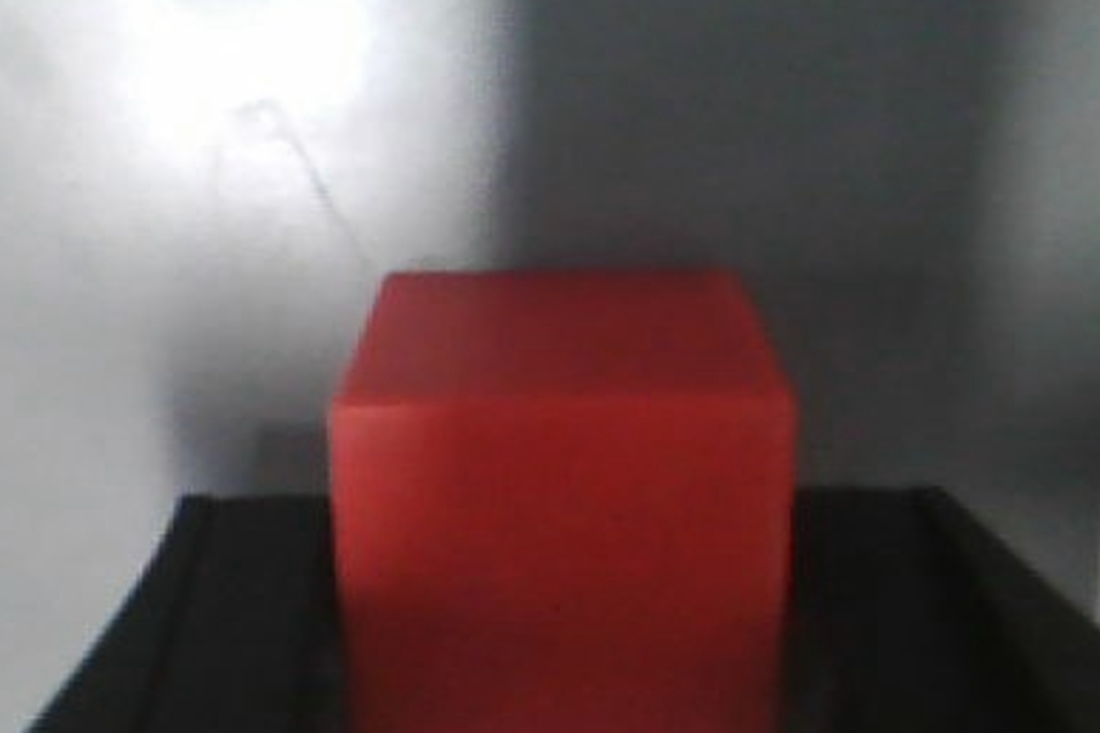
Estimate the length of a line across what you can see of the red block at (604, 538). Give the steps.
Real span ≈ 3.5 cm
Edges: (336, 538), (788, 538)
Span in the image = 788 − 336 = 452 px
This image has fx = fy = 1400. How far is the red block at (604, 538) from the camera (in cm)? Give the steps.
Depth = focal length × real span / span in the image = 1400 × 3.5 / 452 = 10.8 cm
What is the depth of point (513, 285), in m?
0.14
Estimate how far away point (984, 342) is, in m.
0.14
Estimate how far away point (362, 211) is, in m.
0.14
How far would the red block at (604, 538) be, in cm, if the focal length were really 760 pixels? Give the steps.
Depth = focal length × real span / span in the image = 760 × 3.5 / 452 = 5.9 cm
